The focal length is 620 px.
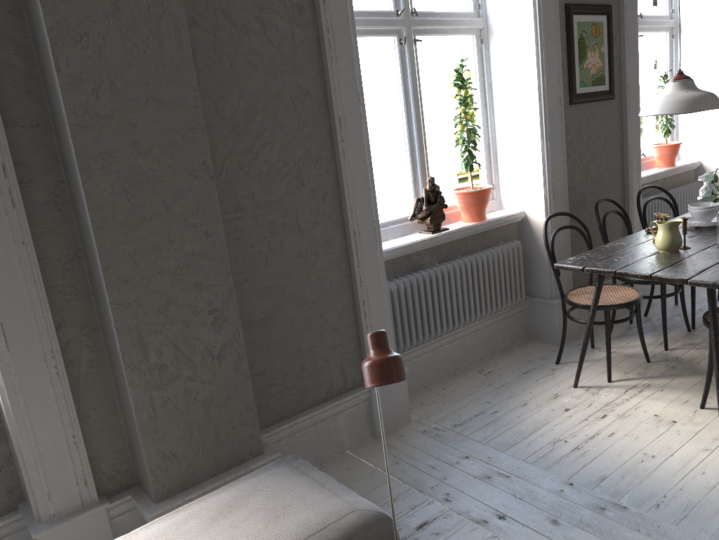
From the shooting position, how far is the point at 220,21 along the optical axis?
8.22 ft

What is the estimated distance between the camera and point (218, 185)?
257 centimetres

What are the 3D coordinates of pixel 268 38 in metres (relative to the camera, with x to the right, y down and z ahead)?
(-0.50, -0.98, 2.65)

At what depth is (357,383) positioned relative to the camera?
3156mm

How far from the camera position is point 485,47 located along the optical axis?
158 inches

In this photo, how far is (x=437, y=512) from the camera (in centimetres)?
256

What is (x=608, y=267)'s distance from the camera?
3173 millimetres

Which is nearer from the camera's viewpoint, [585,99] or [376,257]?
[376,257]

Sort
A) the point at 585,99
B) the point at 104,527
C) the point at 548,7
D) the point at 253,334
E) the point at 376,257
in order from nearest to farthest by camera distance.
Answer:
the point at 104,527 → the point at 253,334 → the point at 376,257 → the point at 548,7 → the point at 585,99

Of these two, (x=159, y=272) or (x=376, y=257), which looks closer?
(x=159, y=272)

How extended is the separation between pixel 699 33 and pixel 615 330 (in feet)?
9.51

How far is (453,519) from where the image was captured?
250cm

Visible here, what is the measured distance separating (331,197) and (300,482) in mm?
1371

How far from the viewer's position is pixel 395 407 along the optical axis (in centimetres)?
327

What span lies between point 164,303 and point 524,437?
1822 millimetres

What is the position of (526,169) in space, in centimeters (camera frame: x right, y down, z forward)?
(90, -65, 402)

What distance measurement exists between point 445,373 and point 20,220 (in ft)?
8.19

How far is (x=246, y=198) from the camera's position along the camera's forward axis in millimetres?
2661

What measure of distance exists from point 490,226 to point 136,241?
7.60 feet

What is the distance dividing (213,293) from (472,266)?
6.00 feet

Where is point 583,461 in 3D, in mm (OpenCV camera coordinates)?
(885, 860, 2797)

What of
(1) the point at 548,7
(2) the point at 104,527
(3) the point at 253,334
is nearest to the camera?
(2) the point at 104,527

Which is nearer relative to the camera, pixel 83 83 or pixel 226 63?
pixel 83 83
